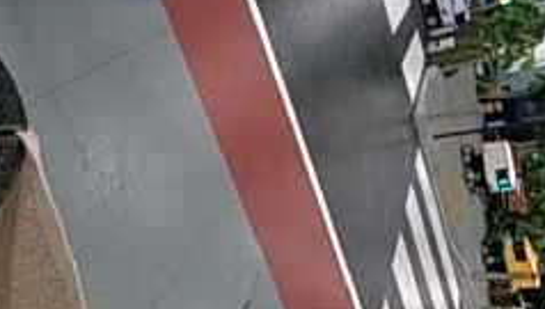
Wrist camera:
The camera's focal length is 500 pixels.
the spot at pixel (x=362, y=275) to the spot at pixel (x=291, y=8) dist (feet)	6.4
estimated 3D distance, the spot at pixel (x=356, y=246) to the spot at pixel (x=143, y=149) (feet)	7.4
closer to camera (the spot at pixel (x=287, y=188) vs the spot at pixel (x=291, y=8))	spot at pixel (x=287, y=188)
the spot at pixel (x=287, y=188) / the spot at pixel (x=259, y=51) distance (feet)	2.6
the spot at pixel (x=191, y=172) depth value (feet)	6.8
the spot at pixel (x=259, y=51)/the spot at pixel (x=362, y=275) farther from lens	spot at pixel (x=362, y=275)
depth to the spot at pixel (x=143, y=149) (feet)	5.9
